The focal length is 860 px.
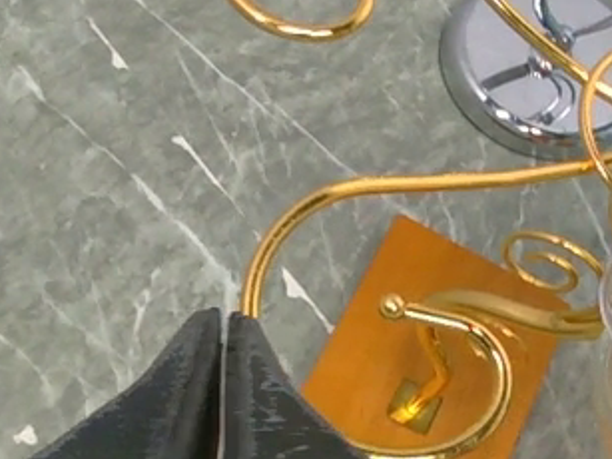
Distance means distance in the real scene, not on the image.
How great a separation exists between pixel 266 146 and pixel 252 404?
47.6 cm

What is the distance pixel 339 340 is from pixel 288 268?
0.061 meters

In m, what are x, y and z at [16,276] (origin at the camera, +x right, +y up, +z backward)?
(-0.172, -0.028, -0.504)

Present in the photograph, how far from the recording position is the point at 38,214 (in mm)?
522

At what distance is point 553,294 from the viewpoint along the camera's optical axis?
0.552 metres

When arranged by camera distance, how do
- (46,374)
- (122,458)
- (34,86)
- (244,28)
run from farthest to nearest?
1. (244,28)
2. (34,86)
3. (46,374)
4. (122,458)

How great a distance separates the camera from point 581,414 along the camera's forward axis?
1.740 ft

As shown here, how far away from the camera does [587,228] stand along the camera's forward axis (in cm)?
58.5

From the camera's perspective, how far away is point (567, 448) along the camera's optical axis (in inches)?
20.47

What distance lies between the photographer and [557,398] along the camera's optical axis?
532 millimetres

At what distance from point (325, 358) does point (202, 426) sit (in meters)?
0.405

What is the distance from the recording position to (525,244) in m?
0.569

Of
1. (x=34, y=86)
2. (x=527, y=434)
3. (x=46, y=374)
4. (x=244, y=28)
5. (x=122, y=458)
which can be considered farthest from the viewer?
(x=244, y=28)

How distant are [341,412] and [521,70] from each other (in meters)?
0.279

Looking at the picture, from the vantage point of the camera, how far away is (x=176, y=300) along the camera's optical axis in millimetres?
515

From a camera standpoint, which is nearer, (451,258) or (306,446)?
(306,446)

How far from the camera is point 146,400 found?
0.100 metres

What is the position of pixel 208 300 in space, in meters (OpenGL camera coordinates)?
(-0.060, -0.043, -0.519)

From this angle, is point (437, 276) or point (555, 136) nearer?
point (437, 276)

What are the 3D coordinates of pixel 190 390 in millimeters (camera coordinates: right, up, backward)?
(-14, -19, -103)

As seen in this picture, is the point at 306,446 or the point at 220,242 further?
the point at 220,242

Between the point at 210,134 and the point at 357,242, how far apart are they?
0.392 ft

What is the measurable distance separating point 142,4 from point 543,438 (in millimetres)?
388
